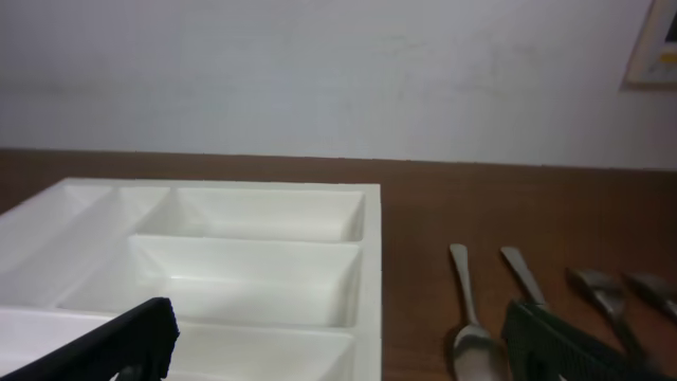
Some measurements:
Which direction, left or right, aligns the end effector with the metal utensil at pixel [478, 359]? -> Right.
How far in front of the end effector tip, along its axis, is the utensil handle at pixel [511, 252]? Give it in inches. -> Approx. 9.8 in.
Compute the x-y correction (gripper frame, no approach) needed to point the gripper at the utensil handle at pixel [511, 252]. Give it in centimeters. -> 19.6 cm to the right / 15.3 cm down.
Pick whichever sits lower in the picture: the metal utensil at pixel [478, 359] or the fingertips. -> The metal utensil at pixel [478, 359].
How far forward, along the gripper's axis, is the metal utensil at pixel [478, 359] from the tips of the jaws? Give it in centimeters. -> Approx. 11.5 cm.
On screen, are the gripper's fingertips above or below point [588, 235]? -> Below.
